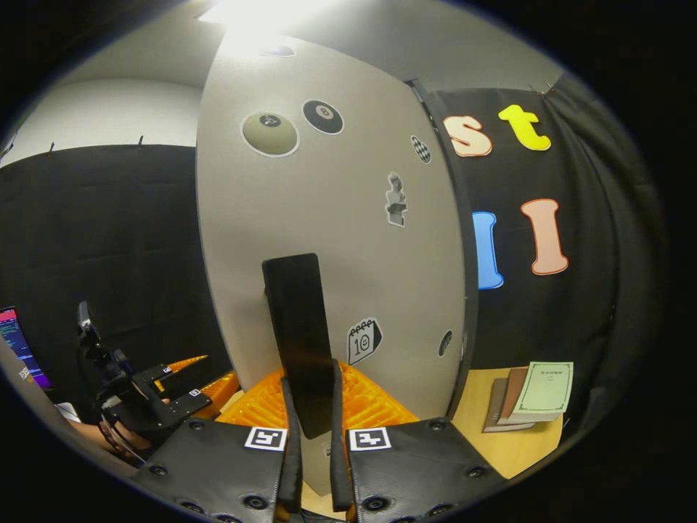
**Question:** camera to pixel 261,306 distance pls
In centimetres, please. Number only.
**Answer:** 12.7

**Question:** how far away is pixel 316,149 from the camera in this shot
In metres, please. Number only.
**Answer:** 0.163

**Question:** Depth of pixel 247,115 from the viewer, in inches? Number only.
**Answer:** 4.9

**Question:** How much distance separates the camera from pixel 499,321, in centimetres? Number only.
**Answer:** 66.7

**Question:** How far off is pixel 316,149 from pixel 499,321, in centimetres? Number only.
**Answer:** 82.7

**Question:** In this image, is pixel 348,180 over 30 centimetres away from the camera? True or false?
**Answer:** False.

